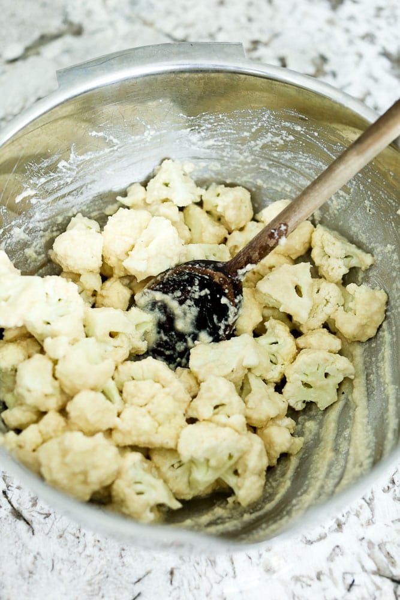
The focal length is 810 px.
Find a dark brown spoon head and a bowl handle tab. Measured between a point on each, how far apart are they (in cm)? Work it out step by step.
Dark brown spoon head: at (191, 308), depth ≈ 46.8 cm
Bowl handle tab: at (155, 58), depth ≈ 45.7 cm
Offset in the image plane ≈ 14.3 cm
Depth offset = 46.8 - 45.7 = 1.1 cm
Straight-line distance = sqrt(offset in the image plane^2 + depth offset^2) = sqrt(14.3^2 + 1.1^2) = 14.3 cm
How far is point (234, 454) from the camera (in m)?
0.42
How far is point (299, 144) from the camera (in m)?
0.49
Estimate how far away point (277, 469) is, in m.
0.45
